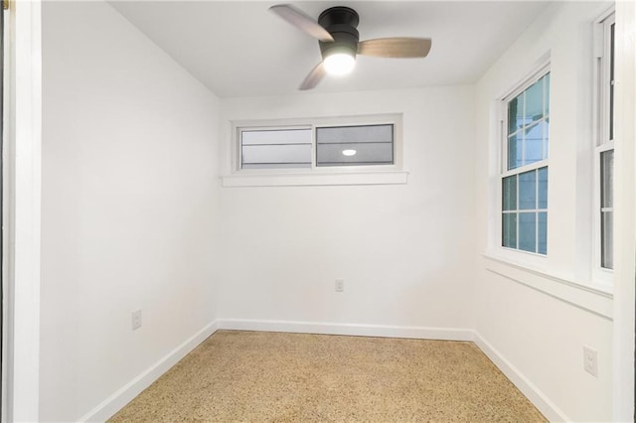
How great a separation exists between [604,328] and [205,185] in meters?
2.87

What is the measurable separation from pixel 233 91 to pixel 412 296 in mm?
2660

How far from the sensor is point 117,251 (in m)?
1.70

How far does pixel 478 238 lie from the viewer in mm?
2602

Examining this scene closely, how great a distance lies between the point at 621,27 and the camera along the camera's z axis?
34.4 inches

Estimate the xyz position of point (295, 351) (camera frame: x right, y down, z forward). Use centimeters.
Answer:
(-19, 120, 246)

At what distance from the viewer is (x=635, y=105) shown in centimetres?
81

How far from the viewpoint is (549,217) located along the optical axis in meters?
1.67

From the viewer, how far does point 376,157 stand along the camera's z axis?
2910 mm

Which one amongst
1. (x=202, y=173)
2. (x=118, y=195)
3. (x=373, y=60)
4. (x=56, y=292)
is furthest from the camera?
(x=202, y=173)

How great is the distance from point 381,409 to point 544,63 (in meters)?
2.35

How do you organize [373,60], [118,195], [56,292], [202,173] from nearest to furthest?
1. [56,292]
2. [118,195]
3. [373,60]
4. [202,173]

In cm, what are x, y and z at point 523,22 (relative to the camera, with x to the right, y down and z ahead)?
(128, -118, 179)

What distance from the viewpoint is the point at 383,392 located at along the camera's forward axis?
1874mm

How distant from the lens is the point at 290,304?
2910 millimetres

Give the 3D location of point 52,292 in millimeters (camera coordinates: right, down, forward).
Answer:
(-1240, 378, 1335)

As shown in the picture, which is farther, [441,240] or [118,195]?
[441,240]

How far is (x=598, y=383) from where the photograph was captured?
1.32 m

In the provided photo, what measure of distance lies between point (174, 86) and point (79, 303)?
5.35ft

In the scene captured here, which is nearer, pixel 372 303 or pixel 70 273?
pixel 70 273

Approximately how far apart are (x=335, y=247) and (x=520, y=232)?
1.53 m

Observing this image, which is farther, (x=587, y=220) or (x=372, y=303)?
(x=372, y=303)

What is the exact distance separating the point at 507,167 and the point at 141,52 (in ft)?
9.19
